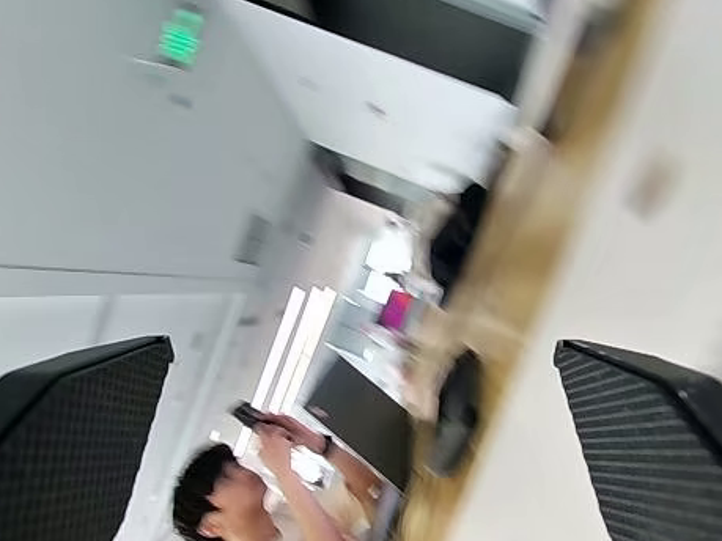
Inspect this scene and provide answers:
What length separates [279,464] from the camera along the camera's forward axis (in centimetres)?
97.6

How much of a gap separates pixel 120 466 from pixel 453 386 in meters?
0.57

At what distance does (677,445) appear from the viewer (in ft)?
0.19

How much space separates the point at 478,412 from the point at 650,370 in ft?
1.67

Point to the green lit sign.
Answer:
(181, 33)

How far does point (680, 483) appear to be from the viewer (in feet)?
0.19

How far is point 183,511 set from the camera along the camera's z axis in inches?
39.76

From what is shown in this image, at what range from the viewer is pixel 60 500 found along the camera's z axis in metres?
0.06

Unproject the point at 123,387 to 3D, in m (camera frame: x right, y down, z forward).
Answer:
(-0.040, 0.020, 0.080)

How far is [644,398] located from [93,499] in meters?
0.08

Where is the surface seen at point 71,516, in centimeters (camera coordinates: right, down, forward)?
(-4.0, 3.4, 6.4)

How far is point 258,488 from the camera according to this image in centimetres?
105.8

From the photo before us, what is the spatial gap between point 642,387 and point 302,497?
1006 mm

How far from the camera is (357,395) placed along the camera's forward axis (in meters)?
0.96

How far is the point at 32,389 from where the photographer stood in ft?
0.21
